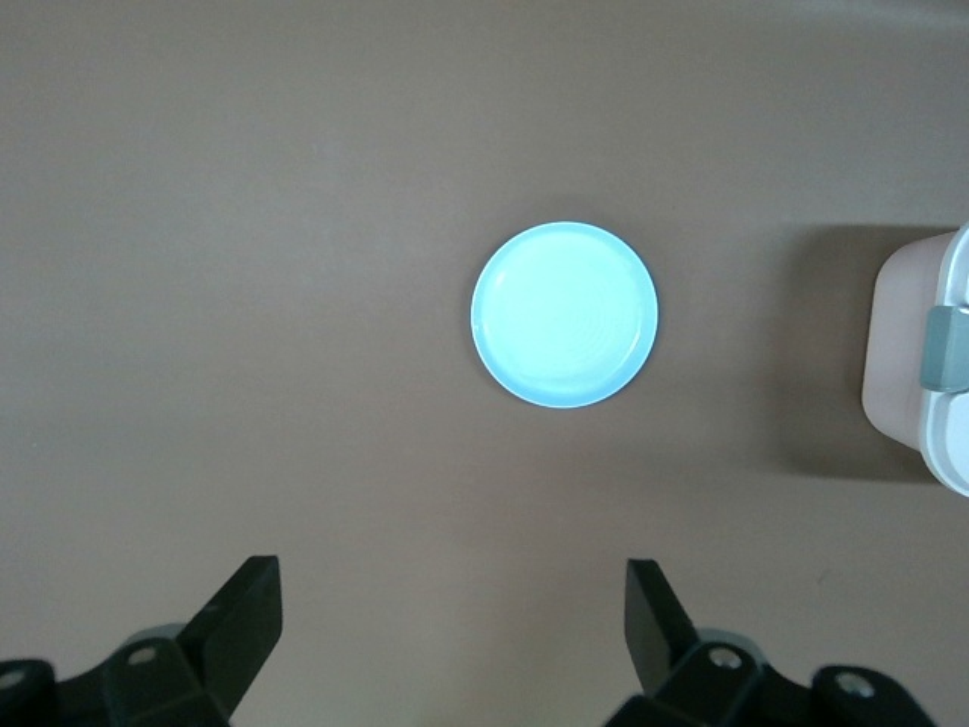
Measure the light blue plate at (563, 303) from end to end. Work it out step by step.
True size ≈ 18.6 cm
Edge pixels: (498, 380), (630, 249)
Size in pixels = √((630 − 498)² + (380 − 249)²) = 186 px
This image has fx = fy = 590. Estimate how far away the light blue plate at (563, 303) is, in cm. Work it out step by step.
Depth = focal length × true size / size in pixels = 590 × 18.6 / 186 = 59.0 cm
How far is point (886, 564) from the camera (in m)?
0.62
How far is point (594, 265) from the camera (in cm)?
59.1
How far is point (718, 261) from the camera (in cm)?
59.3
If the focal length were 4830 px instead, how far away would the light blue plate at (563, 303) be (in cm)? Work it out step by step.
Depth = focal length × true size / size in pixels = 4830 × 18.6 / 186 = 483.0 cm
